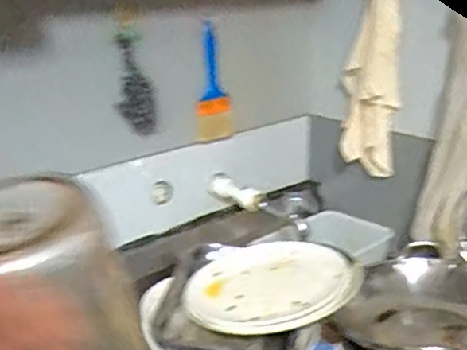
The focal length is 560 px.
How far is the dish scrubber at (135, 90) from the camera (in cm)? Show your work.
Edge pixels: (130, 34), (138, 134)
Real size ≈ 17.0 cm
Apparent size = √((138 − 130)² + (134 − 34)²) = 100 px
Depth = focal length × real size / apparent size = 560 × 17.0 / 100 = 95.2 cm
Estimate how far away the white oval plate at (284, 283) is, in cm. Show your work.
Edge pixels: (182, 299), (363, 276)
Real size ≈ 29.8 cm
Apparent size = √((363 − 182)² + (299 − 276)²) = 182 px
Depth = focal length × real size / apparent size = 560 × 29.8 / 182 = 91.7 cm
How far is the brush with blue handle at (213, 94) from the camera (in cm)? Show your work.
Edge pixels: (207, 20), (215, 140)
Real size ≈ 23.7 cm
Apparent size = √((215 − 207)² + (140 − 20)²) = 120 px
Depth = focal length × real size / apparent size = 560 × 23.7 / 120 = 110.6 cm
